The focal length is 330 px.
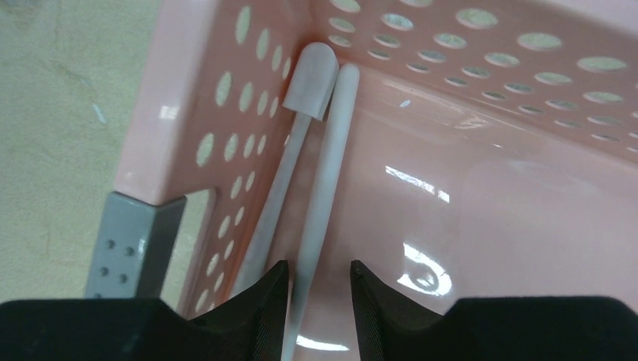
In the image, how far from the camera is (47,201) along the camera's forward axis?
15.2cm

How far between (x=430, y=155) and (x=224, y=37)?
0.102m

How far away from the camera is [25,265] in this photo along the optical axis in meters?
0.158

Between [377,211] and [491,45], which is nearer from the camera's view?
[491,45]

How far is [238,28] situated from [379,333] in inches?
2.97

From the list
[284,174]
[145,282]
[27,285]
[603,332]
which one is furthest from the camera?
[27,285]

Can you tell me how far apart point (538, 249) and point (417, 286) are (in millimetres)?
57

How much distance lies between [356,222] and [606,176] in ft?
0.367

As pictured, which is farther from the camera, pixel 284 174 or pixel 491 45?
pixel 284 174

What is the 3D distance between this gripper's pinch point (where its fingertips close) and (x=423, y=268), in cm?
4.8

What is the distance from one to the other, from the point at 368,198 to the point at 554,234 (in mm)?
86

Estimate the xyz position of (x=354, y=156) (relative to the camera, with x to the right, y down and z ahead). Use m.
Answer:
(0.013, -0.012, 0.142)

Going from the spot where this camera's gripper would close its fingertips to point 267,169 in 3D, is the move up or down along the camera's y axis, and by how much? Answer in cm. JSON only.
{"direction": "up", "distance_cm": 4.2}

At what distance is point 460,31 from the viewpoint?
79mm

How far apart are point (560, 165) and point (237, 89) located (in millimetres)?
139

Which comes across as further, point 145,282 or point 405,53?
point 405,53

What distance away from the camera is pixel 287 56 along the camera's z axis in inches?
4.20

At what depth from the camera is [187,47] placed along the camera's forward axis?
6.1 cm

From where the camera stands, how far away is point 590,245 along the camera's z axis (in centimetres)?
14.7

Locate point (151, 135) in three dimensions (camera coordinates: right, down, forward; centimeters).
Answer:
(-3.4, -0.9, 6.3)

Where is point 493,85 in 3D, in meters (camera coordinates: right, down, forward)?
(0.056, -0.033, 0.107)

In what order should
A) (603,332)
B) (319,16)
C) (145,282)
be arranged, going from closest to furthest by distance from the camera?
(603,332), (145,282), (319,16)

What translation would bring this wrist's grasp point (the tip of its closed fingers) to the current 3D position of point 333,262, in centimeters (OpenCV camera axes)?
(0.6, 0.0, 0.4)

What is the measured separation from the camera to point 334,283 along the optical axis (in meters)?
0.152

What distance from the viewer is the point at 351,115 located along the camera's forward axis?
0.428ft

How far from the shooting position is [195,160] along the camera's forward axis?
75 mm

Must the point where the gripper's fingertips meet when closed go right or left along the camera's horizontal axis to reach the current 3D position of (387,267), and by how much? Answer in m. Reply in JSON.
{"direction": "right", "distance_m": 0.031}
